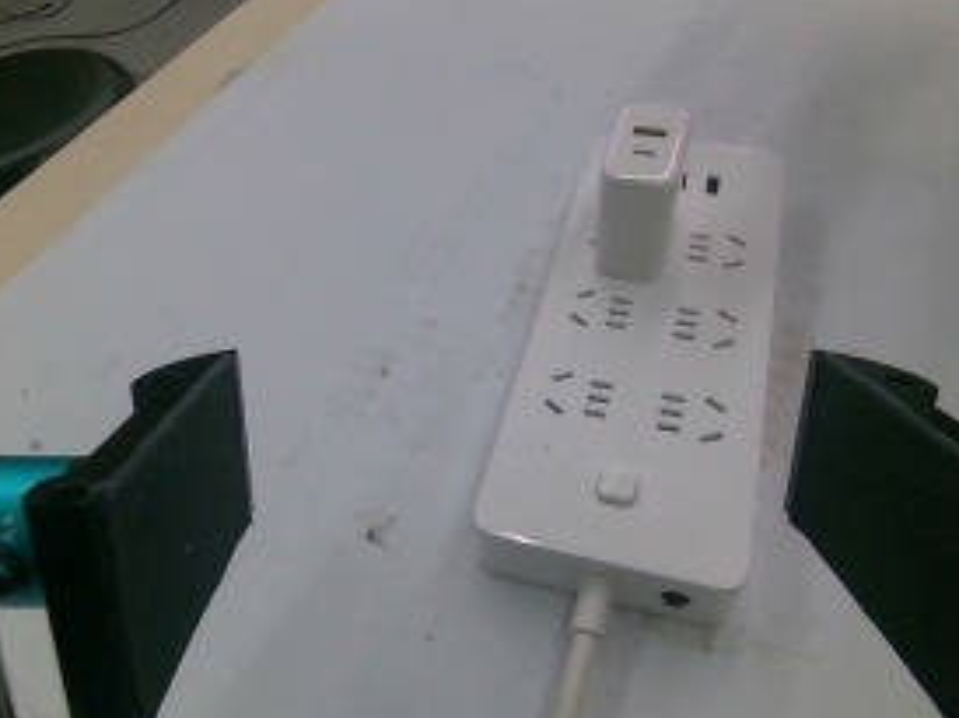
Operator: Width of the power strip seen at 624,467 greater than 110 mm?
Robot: nope
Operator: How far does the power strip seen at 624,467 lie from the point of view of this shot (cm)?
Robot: around 25.1 cm
